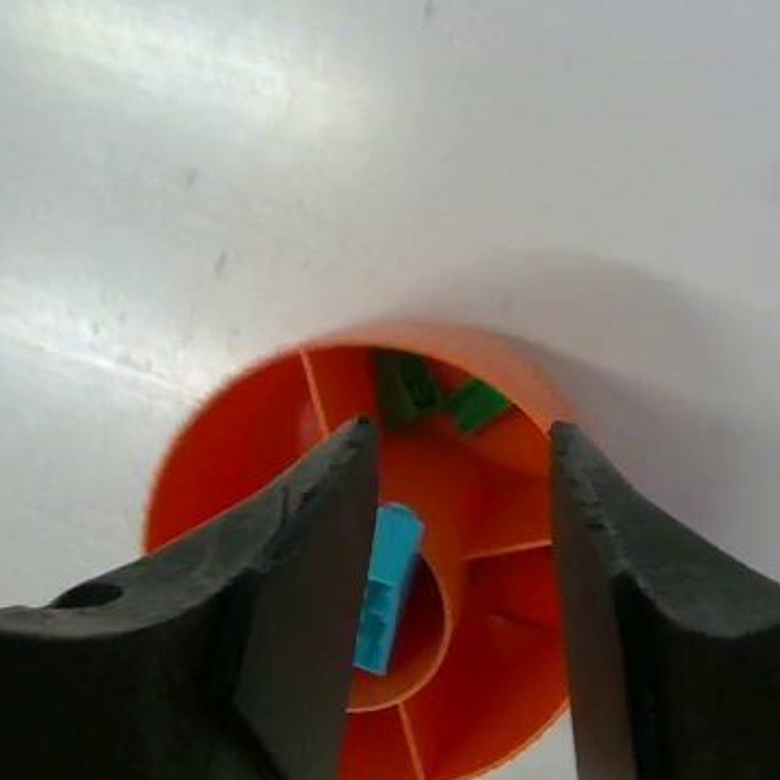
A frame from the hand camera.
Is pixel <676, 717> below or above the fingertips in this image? Below.
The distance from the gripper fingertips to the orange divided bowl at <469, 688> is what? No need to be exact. 17 cm.
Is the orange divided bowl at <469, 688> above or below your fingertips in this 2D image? Below.
